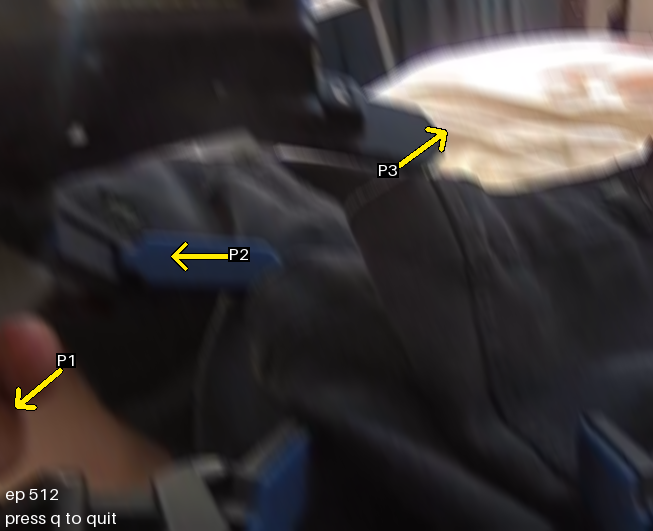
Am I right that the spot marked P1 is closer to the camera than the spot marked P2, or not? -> yes
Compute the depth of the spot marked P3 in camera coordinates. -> 50.2cm
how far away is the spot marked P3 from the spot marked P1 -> 42.8cm
